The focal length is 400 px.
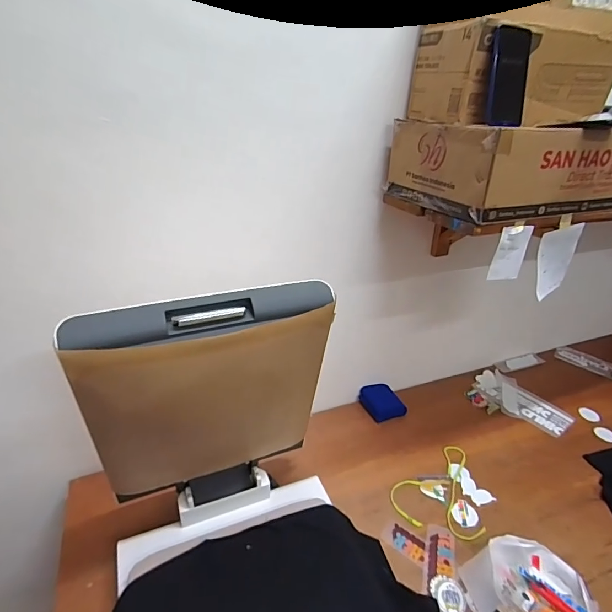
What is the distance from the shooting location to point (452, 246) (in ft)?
3.596

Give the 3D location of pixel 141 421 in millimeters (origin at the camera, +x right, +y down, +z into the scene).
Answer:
(-269, 189, 659)

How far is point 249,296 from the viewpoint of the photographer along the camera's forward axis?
0.637 m

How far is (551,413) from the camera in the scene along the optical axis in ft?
4.024

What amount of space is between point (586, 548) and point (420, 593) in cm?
38.6

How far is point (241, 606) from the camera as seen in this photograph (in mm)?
662

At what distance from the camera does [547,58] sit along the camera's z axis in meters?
0.729

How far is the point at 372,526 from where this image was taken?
898 millimetres

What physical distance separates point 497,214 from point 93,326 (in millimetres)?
669

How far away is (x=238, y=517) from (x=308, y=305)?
0.448 m

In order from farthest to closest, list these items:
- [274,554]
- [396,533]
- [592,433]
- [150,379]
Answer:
[592,433] → [396,533] → [274,554] → [150,379]

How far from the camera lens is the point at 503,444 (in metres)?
1.119

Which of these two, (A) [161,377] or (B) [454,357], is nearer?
(A) [161,377]

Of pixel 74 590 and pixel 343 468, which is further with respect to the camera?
pixel 343 468

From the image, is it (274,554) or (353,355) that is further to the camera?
(353,355)

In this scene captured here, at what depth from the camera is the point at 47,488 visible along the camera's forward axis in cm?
157.6

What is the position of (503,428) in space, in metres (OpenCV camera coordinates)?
(0.572, 0.355, 1.173)

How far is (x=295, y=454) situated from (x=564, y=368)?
1022 mm

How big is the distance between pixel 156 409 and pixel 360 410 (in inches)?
27.33

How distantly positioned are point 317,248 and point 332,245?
42 mm

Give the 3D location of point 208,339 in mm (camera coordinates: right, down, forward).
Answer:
(-142, 49, 587)

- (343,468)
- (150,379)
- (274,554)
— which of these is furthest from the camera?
(343,468)

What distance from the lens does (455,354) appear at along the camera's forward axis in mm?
1347
